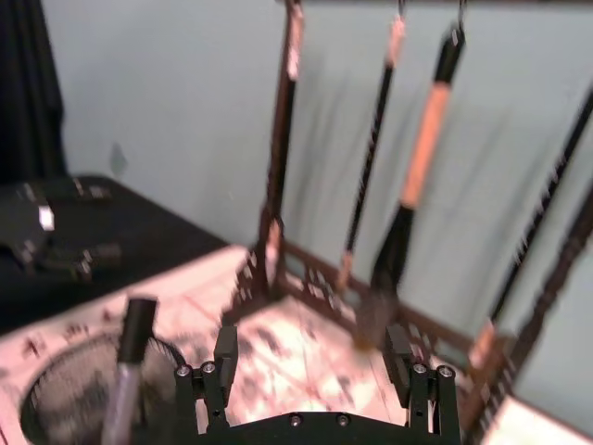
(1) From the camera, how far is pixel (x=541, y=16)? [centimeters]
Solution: Pixel (x=541, y=16) appears at a camera distance of 29.6 cm.
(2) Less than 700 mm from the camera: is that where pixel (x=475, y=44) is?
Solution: yes
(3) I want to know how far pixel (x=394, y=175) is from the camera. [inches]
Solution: In this image, the depth of pixel (x=394, y=175) is roughly 15.9 in.
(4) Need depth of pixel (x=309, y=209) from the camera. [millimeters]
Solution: Looking through the camera, pixel (x=309, y=209) is about 489 mm away.
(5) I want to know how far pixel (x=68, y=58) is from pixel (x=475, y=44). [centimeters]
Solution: In the real scene, pixel (x=68, y=58) and pixel (x=475, y=44) are separated by 80.8 cm, point to point.
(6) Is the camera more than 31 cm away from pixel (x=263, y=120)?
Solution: yes
